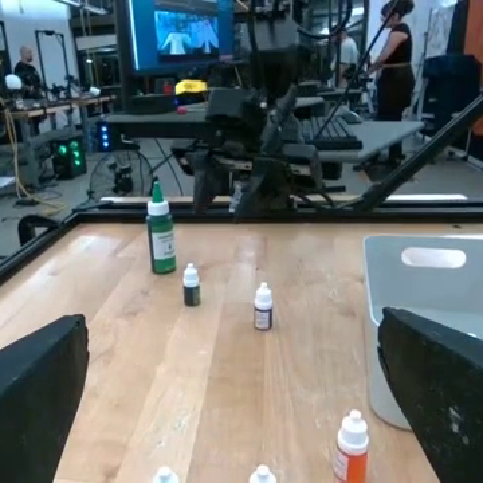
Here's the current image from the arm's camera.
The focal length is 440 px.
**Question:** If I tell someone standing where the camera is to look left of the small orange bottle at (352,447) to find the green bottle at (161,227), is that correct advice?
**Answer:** Yes

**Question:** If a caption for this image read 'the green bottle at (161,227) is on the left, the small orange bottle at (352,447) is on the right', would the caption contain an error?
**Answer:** No

